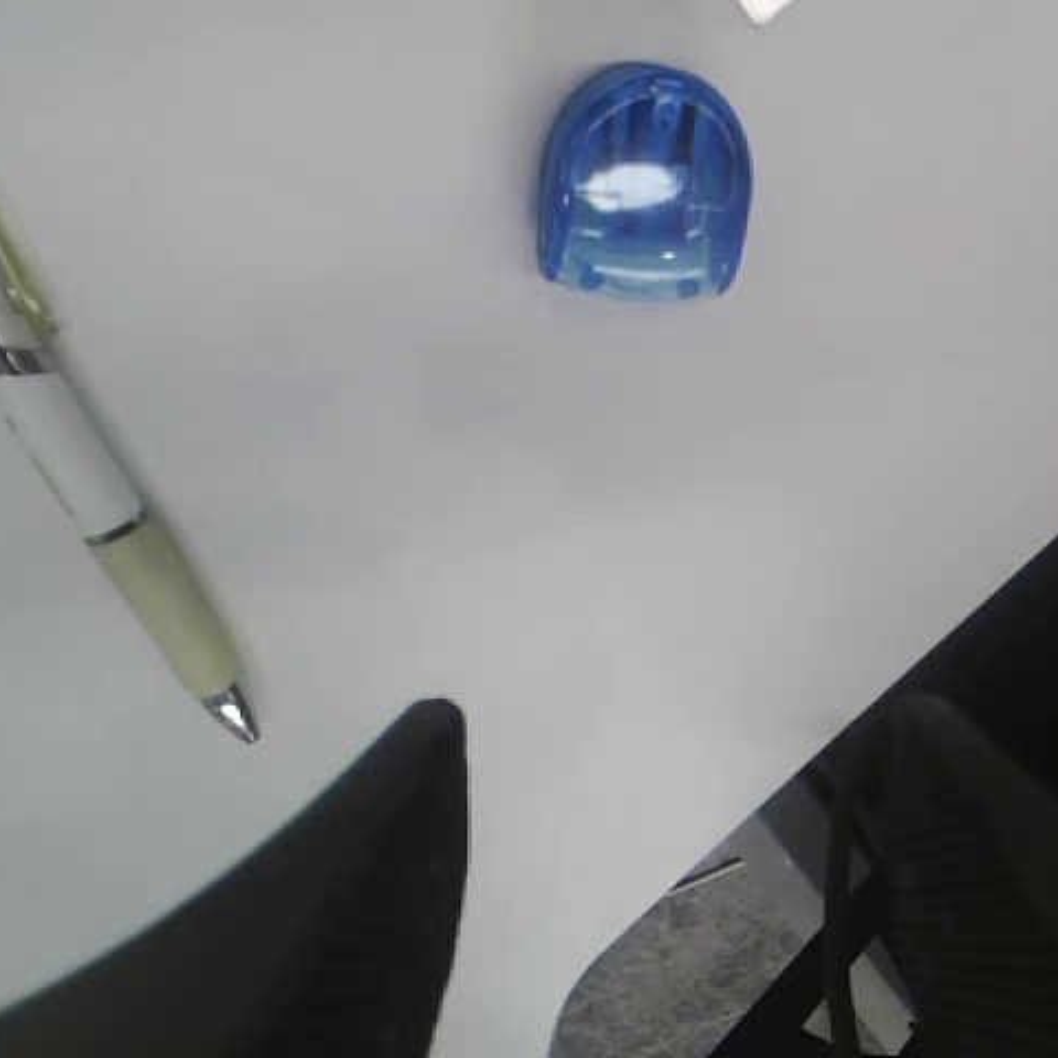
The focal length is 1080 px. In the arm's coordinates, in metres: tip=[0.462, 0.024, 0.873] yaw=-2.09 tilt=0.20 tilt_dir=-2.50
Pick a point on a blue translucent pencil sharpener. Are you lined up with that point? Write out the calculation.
Blue translucent pencil sharpener: pixel (646, 166)
Going straight down, the gripper lands at: (575, 419)
Offset right in the picture: about 0.012 m
Offset up in the picture: about 0.051 m
Picture right, in the arm's axes = (cos(yaw), sin(yaw)) = (cos(-2.09), sin(-2.09)) = (-0.496, -0.868)
Picture up, in the arm's axes = (-sin(yaw), cos(yaw)) = (0.868, -0.496)
Move = offset right * picture right + offset up * picture up = 0.012 * (-0.496, -0.868) + 0.051 * (0.868, -0.496) = (0.038, -0.036) m
New position = tip + move = (0.462, 0.024) + (0.038, -0.036) = (0.500, -0.012) m
Length of the move = sqrt(0.038^2 + (-0.036)^2) = 0.052 m
Lined up (within 0.02 m)? 0.052 >= 0.02, so no
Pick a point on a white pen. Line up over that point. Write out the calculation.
White pen: pixel (1, 342)
Going straight down, the gripper lands at: (575, 419)
Offset right in the picture: about -0.095 m
Offset up in the picture: about 0.024 m
Picture right, in the arm's axes = (cos(yaw), sin(yaw)) = (cos(-2.09), sin(-2.09)) = (-0.496, -0.868)
Picture up, in the arm's axes = (-sin(yaw), cos(yaw)) = (0.868, -0.496)
Move = offset right * picture right + offset up * picture up = -0.095 * (-0.496, -0.868) + 0.024 * (0.868, -0.496) = (0.068, 0.071) m
New position = tip + move = (0.462, 0.024) + (0.068, 0.071) = (0.530, 0.095) m
Length of the move = sqrt(0.068^2 + 0.071^2) = 0.098 m
Lined up already (within 0.02 m)? 0.098 >= 0.02, so no
